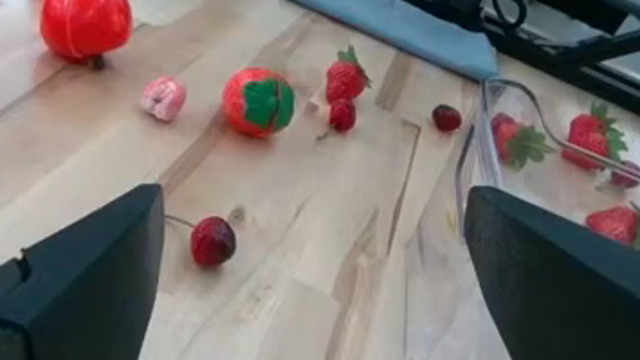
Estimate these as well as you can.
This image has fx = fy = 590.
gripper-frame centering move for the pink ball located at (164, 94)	0.069 meters left, 0.054 meters down
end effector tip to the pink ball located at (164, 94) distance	0.244 meters
